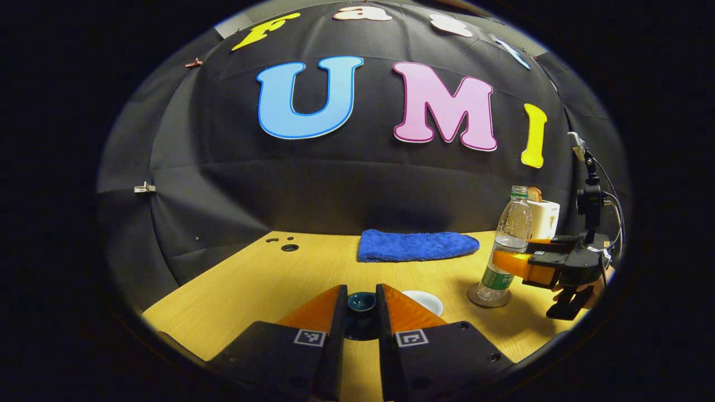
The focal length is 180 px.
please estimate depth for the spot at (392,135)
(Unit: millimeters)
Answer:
443
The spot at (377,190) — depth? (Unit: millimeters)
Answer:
508
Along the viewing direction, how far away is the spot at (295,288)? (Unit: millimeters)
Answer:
291
